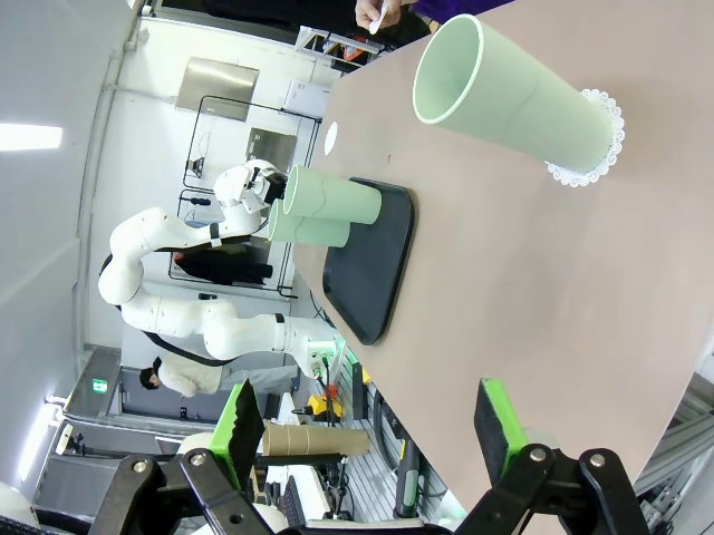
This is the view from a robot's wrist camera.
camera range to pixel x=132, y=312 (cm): 97.7
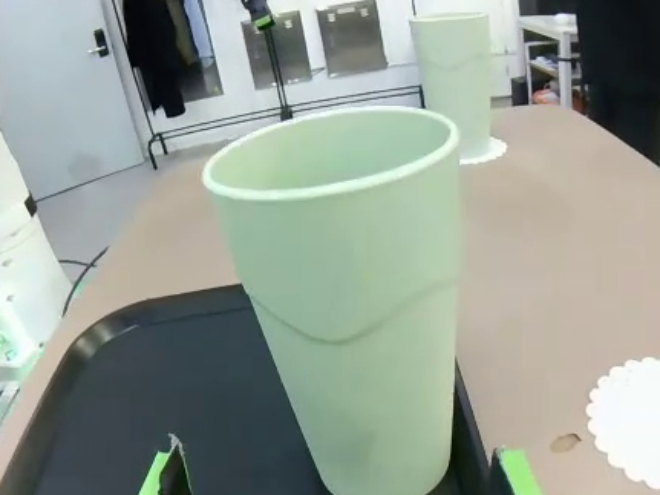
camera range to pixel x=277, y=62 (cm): 368.4
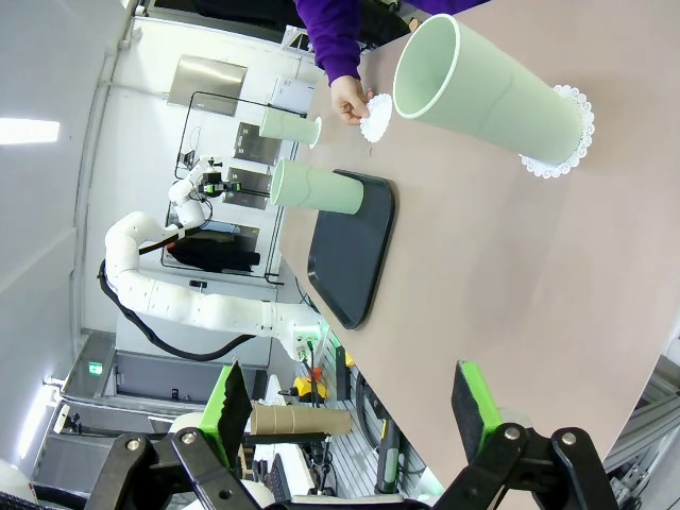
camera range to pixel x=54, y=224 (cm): 305.2
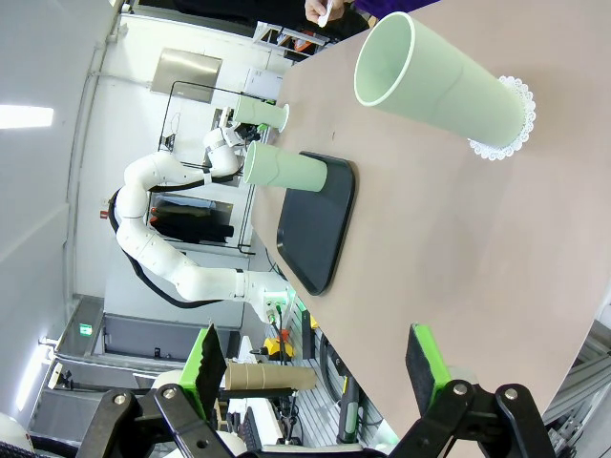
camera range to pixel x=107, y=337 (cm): 458.2
